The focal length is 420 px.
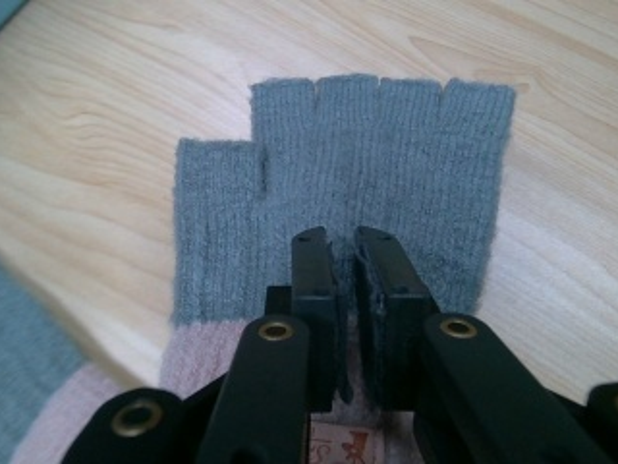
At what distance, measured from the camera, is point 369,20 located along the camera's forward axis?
23.5cm

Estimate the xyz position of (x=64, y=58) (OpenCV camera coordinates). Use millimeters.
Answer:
(-143, -101, 242)

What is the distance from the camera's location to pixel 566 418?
1.97 inches

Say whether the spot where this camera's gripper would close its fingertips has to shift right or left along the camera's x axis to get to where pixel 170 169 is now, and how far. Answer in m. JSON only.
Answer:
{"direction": "left", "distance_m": 0.080}

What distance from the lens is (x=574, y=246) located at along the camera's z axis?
0.636 ft

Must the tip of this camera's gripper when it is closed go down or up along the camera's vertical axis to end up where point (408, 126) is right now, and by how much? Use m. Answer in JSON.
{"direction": "up", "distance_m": 0.041}

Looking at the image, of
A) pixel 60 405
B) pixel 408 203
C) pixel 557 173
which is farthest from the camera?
pixel 557 173

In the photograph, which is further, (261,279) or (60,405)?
(60,405)

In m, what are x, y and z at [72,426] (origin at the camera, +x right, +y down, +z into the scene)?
(-0.102, 0.084, 0.179)

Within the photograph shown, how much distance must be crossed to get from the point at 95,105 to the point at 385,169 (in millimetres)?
181

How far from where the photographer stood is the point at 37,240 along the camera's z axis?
8.38 inches

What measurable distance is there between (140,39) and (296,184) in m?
0.168

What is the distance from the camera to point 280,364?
0.196 ft

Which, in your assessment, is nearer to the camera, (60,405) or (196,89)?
(60,405)

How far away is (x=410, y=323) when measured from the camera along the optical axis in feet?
0.241

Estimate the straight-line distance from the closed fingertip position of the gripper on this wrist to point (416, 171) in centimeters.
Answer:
4.0

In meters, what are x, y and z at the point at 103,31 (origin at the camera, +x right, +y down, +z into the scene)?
(-0.122, -0.118, 0.245)

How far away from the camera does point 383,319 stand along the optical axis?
0.074 metres

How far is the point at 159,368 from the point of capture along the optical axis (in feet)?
0.631

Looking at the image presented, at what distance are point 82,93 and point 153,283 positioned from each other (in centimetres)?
12.0

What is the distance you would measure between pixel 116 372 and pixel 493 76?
23.9 cm

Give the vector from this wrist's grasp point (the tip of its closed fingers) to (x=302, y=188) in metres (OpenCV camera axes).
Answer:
(-0.010, -0.021, 0.027)

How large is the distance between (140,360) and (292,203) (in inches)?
4.55

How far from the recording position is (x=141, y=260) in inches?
8.13

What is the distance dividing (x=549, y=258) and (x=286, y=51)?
17.1 centimetres

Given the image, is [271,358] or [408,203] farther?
[408,203]

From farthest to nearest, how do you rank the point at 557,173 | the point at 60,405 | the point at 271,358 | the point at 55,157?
the point at 55,157, the point at 557,173, the point at 60,405, the point at 271,358
